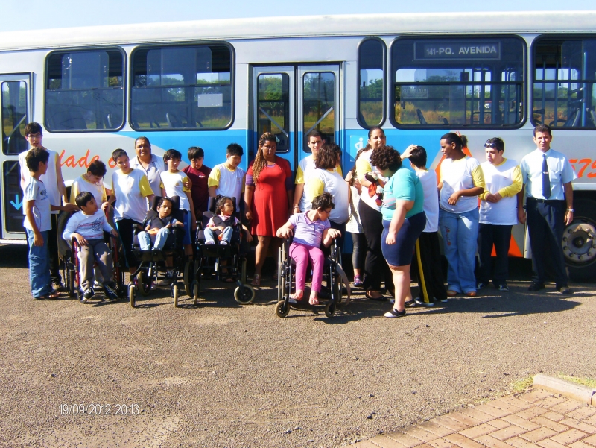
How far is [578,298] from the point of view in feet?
22.5

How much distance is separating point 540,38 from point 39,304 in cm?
695

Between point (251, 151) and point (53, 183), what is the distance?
2515 millimetres

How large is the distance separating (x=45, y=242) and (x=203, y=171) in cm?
210

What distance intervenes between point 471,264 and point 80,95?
5727 mm

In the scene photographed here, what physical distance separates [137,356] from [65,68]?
497 cm

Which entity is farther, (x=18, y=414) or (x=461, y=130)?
(x=461, y=130)

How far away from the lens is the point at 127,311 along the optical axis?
6.40 metres

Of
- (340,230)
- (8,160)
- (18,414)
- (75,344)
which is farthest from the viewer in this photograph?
(8,160)

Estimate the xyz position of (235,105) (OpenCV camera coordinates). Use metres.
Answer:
(-0.83, -1.58, 7.71)

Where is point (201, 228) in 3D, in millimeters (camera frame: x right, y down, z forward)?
(-1150, 53, 6906)

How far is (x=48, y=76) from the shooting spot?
8.16m

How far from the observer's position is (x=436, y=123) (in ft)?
24.7

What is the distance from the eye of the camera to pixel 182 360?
4.85m

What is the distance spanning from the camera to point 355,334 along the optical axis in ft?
18.1

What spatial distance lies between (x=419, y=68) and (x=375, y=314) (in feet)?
10.9

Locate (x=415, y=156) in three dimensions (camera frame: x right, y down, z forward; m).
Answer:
(1.29, -0.74, 6.36)

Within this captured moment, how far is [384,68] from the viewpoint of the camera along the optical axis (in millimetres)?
7512

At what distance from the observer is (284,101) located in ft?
25.1

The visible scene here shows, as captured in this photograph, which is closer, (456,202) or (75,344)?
(75,344)

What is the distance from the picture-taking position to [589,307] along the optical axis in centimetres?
646

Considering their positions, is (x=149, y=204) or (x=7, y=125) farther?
(x=7, y=125)

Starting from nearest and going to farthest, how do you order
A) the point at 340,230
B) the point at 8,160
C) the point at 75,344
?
the point at 75,344 → the point at 340,230 → the point at 8,160
